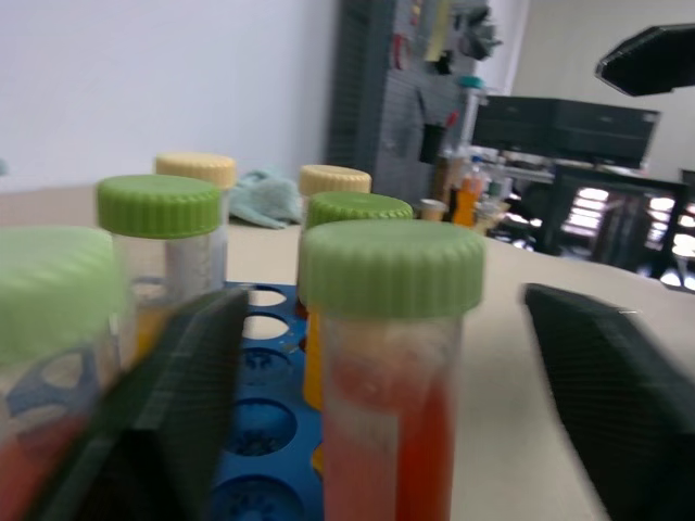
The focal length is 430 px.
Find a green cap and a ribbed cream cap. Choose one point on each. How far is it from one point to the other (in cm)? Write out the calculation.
Green cap: pixel (150, 206), depth ≈ 11.3 cm
Ribbed cream cap: pixel (317, 178), depth ≈ 19.1 cm
Difference in the image plane ≈ 4.6 cm
Depth difference = 19.1 - 11.3 = 7.8 cm
Total distance = √(difference in the image plane² + depth difference²) = √(4.6² + 7.8²) = 9.1 cm
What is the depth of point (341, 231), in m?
0.08
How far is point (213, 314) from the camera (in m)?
0.08
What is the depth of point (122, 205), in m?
0.11
